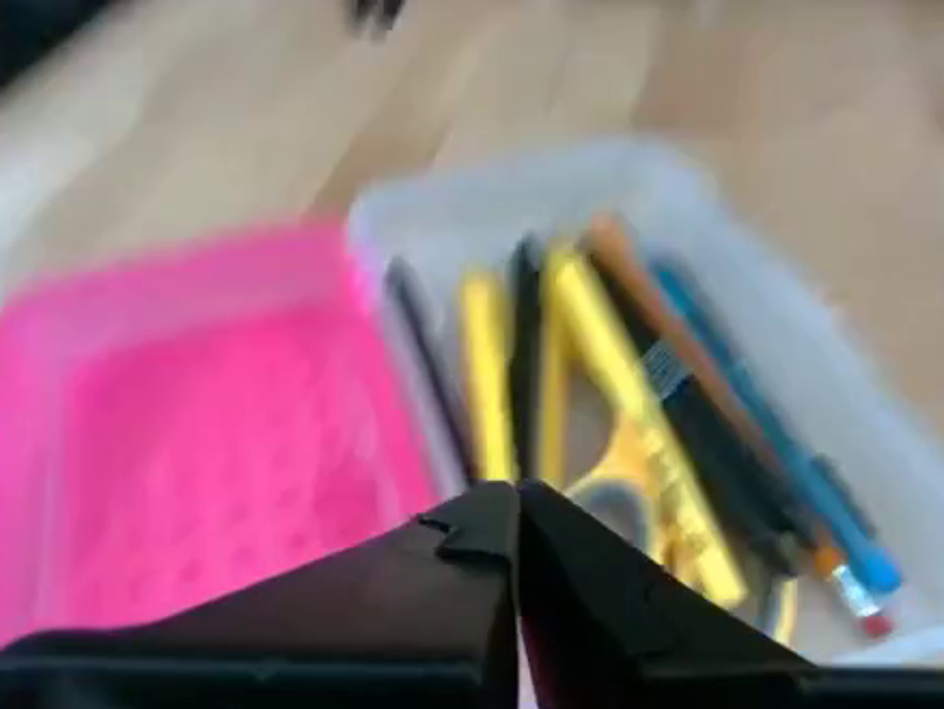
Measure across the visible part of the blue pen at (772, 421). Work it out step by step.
True size ≈ 13.7 cm
Endpoints: (663, 260), (888, 592)
Size in pixels = √((888 - 663)² + (592 - 260)²) = 401 px
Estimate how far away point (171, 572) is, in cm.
21.8
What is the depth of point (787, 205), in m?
0.32
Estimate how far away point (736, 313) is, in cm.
25.2
